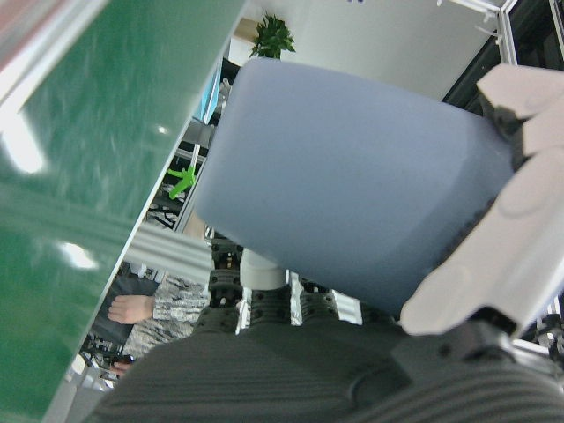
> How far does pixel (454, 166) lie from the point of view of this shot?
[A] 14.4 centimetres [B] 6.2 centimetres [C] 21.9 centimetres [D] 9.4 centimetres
D
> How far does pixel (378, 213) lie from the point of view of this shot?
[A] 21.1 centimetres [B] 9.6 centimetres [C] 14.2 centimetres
B
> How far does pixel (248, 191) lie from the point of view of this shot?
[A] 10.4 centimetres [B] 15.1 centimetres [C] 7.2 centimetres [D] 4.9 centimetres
A
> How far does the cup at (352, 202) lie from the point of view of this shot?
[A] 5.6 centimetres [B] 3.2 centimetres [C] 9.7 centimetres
C
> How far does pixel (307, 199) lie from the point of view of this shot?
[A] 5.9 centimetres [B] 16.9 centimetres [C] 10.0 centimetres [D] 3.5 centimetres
C
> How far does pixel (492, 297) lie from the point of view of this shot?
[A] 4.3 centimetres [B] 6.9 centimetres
B
